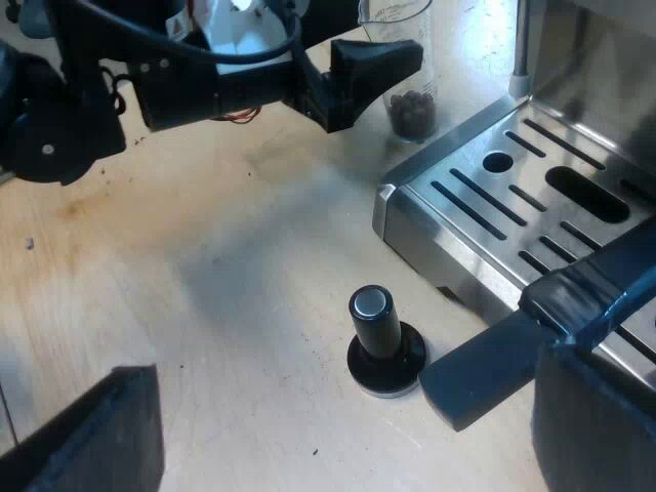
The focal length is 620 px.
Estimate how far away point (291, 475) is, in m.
0.366
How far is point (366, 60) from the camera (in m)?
0.403
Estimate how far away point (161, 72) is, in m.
0.357
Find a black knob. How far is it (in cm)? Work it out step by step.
Location: (385, 358)
Edge pixels: (352, 341), (422, 341)
Span in pixels = 422 − 352 = 70 px
Actual span ≈ 4.4 cm
Depth = focal length × actual span ÷ span in pixels = 620 × 4.4 ÷ 70 = 39.0 cm
